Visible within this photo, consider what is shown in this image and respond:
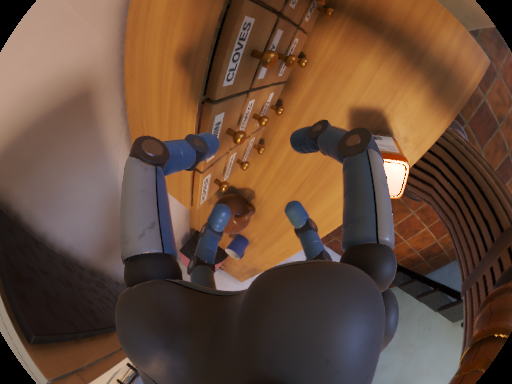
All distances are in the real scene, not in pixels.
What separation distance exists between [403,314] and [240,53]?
2.792 meters

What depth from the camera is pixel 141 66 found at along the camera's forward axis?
0.531ft

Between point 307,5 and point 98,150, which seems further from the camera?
point 98,150

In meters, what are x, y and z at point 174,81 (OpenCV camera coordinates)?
(-0.093, -0.127, 0.158)

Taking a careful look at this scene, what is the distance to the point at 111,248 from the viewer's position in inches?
16.83

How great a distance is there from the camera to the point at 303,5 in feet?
0.449

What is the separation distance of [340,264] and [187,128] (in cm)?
21.4

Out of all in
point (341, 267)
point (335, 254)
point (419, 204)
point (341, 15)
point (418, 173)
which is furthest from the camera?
point (335, 254)

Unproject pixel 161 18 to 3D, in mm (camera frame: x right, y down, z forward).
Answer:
(-105, -194, 106)

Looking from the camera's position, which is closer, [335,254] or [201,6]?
[201,6]

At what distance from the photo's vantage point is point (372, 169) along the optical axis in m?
0.064

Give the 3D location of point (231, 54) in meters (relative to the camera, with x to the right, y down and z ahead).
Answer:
(-0.023, -0.128, 0.128)

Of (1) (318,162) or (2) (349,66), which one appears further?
(1) (318,162)

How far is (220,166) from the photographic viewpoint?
30.5 cm

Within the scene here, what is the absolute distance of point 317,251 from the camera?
6.15 inches

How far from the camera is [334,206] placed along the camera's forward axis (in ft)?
1.498

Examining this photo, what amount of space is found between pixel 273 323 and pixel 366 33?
1.288ft

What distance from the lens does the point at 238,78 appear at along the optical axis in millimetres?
168

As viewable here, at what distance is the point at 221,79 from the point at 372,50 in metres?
0.287

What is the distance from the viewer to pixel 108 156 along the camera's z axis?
28.0 centimetres

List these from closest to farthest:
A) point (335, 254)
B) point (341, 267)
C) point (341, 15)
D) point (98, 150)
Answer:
point (341, 267)
point (341, 15)
point (98, 150)
point (335, 254)

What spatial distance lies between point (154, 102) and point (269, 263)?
867 mm

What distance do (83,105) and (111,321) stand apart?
1.335 feet
